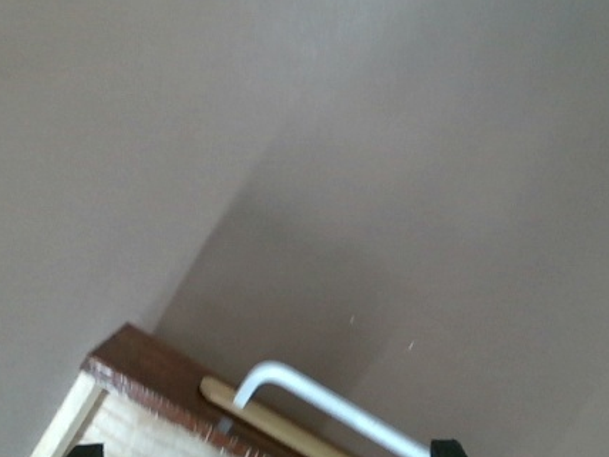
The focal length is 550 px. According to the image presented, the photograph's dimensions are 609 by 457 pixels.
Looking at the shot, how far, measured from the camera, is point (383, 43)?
0.435 metres

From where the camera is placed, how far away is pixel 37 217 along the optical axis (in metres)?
0.443

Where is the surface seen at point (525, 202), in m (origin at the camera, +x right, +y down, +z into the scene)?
(0.181, -0.021, 0.450)

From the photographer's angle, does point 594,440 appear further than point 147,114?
Yes

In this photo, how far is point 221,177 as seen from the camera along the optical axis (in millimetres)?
444

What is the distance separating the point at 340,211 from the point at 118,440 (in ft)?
0.768

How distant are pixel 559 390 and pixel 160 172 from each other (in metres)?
0.385

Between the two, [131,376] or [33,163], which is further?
[33,163]

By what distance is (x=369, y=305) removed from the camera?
0.457m

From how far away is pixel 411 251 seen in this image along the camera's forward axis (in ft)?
1.487

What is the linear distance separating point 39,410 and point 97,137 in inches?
9.32

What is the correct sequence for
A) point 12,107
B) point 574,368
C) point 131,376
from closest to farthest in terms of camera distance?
1. point 131,376
2. point 12,107
3. point 574,368

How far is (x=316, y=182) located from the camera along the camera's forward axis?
1.462ft

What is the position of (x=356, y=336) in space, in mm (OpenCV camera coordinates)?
(44, 91, 460)

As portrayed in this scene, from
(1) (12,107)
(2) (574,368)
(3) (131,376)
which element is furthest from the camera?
(2) (574,368)

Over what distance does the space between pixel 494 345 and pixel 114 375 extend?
323 millimetres

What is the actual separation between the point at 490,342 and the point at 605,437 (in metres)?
0.140

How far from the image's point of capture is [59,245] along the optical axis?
1.463ft

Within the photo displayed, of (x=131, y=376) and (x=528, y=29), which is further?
(x=528, y=29)

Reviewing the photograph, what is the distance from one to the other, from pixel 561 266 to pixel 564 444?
0.527ft

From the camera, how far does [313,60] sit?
436mm

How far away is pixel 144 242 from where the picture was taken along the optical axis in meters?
0.447

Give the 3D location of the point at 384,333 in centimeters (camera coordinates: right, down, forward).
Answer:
(6.8, 8.9, 46.0)
